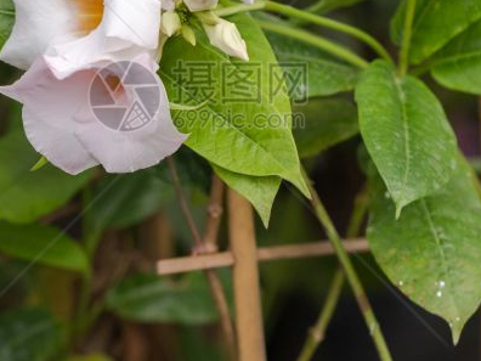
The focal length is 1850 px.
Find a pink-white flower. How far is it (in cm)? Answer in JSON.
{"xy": [97, 112], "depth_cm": 55.7}
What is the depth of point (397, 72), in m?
0.64
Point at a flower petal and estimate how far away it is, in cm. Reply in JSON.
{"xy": [54, 114], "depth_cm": 56.0}
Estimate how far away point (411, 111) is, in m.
0.60
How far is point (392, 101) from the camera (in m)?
0.61
